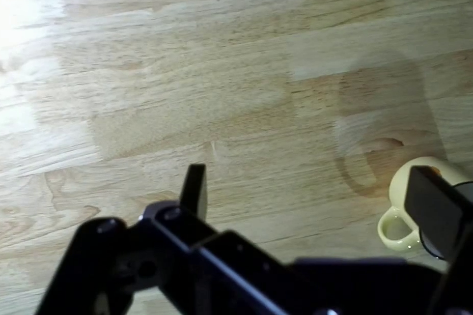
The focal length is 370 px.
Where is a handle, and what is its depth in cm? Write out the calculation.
Pixel: (407, 242)
Edges: (382, 215), (414, 247)
Size in the image = √((414 − 382)² + (247 − 215)²) = 45 px
Real size ≈ 5.4 cm
Depth = focal length × real size ÷ size in the image = 370 × 5.4 ÷ 45 = 44.4 cm
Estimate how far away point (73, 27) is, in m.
0.38
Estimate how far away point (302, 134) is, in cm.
43.6
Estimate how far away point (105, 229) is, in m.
0.10
